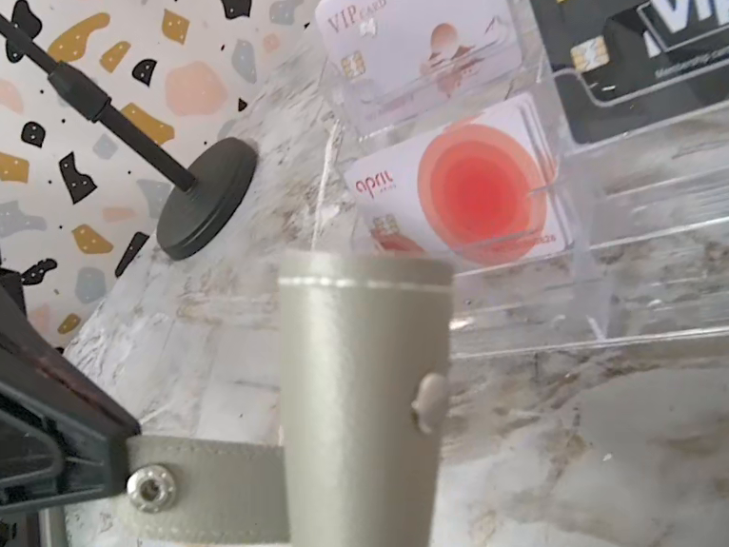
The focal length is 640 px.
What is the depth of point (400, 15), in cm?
26.0
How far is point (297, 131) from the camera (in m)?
0.518
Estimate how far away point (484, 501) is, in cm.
24.2
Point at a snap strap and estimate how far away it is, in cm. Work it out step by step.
Pixel: (219, 494)
Opposite edges: (206, 545), (210, 441)
Size in the image = sqrt((210 - 206)^2 + (545 - 441)^2) = 104 px
Actual size: about 2.2 cm
Distance = focal length * actual size / size in the image = 640 * 2.2 / 104 = 13.5 cm
